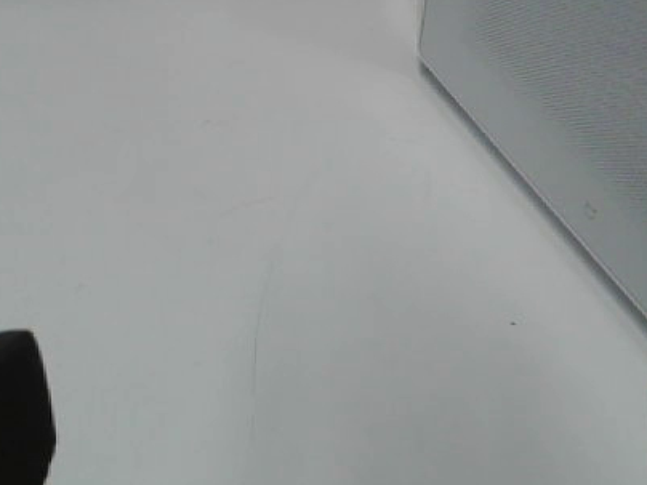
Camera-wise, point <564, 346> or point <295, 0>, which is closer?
Point <564, 346>.
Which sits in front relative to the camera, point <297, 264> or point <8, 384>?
Point <8, 384>.
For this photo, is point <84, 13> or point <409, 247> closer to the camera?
Point <409, 247>.
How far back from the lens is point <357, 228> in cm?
About 45.4 centimeters.
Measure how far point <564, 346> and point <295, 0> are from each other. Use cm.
About 32.9 centimeters.
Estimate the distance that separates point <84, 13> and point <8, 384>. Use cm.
About 51.5 centimeters.
